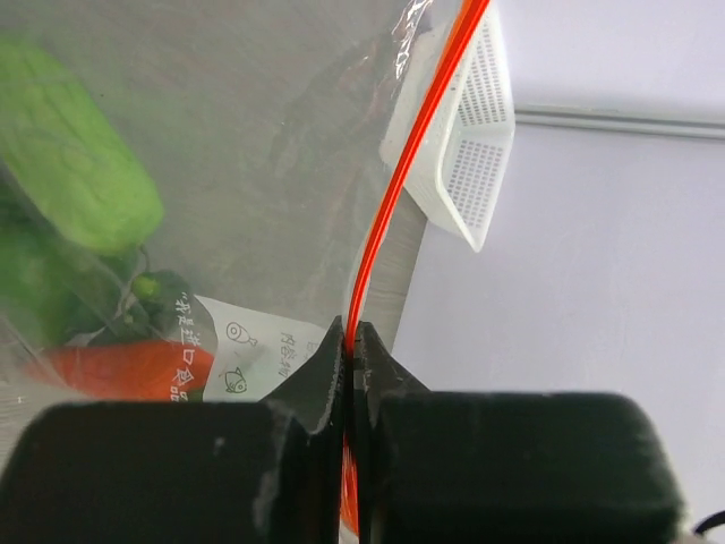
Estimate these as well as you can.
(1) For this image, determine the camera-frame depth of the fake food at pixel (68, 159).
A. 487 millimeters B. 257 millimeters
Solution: B
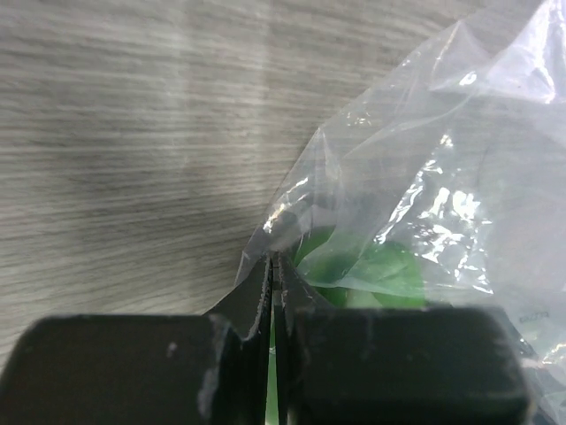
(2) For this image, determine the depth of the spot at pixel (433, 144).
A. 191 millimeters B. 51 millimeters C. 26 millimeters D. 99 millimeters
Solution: A
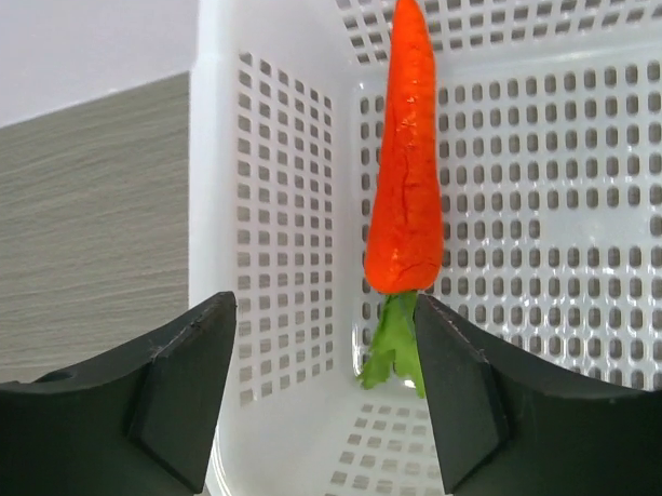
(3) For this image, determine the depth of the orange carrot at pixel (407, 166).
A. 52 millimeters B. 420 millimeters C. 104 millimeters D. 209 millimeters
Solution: D
